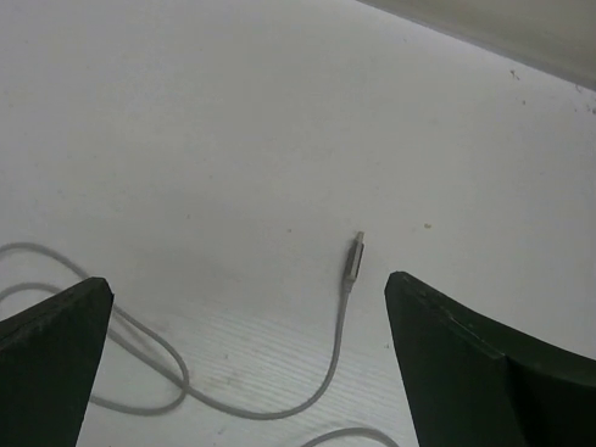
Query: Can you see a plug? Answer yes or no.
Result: yes
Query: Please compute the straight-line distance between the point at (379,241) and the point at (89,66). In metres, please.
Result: 0.324 metres
